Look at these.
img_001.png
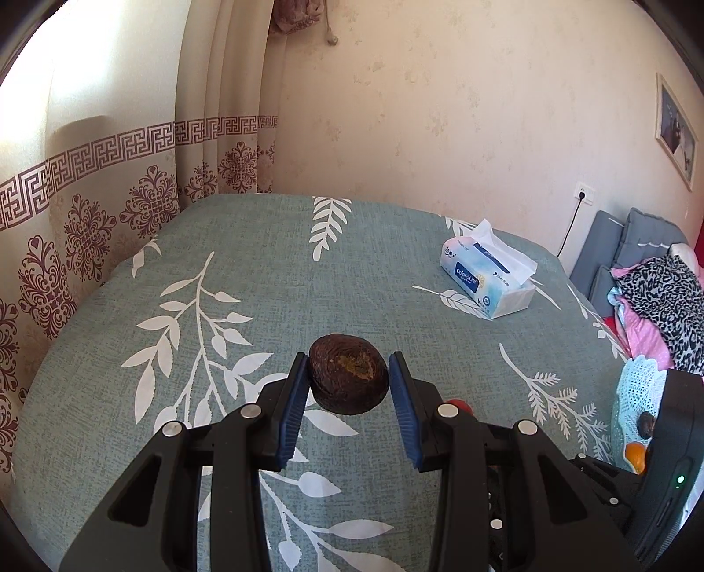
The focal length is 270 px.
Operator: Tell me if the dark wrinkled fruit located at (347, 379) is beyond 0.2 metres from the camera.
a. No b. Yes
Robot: a. No
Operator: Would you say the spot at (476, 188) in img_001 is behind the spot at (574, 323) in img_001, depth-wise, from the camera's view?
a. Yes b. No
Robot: a. Yes
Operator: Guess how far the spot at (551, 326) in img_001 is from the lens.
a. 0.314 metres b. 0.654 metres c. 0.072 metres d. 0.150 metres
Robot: a. 0.314 metres
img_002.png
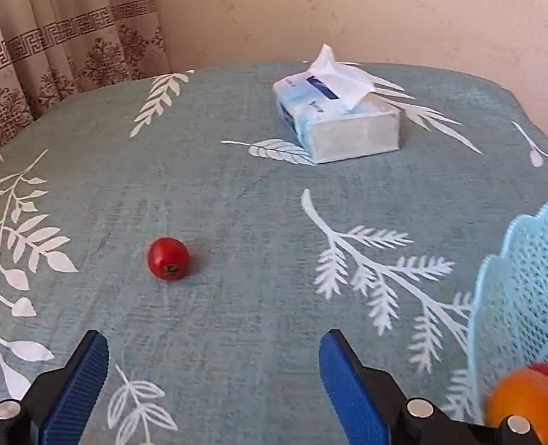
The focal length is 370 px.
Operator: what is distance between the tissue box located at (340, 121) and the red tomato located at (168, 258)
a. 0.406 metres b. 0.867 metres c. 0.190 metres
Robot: c. 0.190 metres
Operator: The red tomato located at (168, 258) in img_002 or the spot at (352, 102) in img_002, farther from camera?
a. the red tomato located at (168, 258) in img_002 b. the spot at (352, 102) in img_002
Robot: b. the spot at (352, 102) in img_002
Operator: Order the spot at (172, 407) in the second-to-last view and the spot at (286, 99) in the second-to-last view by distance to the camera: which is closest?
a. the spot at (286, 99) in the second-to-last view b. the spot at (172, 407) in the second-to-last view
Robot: b. the spot at (172, 407) in the second-to-last view
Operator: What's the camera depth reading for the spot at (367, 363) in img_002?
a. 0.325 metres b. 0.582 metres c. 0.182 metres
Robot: c. 0.182 metres
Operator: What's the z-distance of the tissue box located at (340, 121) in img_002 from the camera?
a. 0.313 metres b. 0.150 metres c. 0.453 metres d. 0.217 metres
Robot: a. 0.313 metres
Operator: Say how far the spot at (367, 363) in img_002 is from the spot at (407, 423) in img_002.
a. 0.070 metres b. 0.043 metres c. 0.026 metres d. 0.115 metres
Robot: d. 0.115 metres
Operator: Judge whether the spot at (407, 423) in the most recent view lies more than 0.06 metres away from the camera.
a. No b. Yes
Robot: b. Yes
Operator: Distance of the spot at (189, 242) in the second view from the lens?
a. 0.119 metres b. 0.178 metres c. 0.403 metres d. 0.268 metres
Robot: d. 0.268 metres
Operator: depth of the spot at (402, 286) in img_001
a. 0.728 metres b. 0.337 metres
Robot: b. 0.337 metres
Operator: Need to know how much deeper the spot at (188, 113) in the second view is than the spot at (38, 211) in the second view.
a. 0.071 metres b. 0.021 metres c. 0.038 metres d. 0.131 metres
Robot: d. 0.131 metres
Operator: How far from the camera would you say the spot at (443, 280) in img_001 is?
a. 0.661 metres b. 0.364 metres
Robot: b. 0.364 metres
